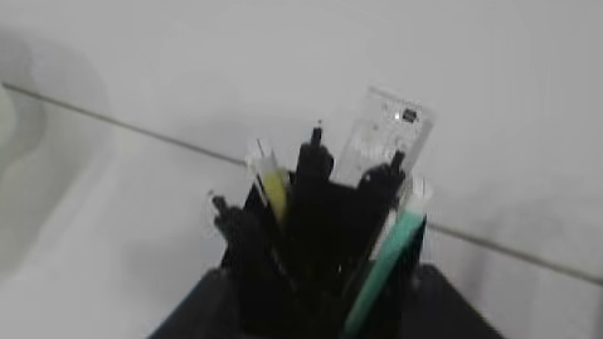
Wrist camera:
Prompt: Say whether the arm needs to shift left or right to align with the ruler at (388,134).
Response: Right.

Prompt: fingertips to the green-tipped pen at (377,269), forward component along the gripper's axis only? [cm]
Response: 11.9 cm.

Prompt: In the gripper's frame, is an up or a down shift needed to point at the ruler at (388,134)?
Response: Down.

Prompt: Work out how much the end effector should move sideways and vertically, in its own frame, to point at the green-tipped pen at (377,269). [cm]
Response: Right 2.7 cm / down 8.0 cm.

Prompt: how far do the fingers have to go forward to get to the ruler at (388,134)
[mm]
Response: 127 mm.

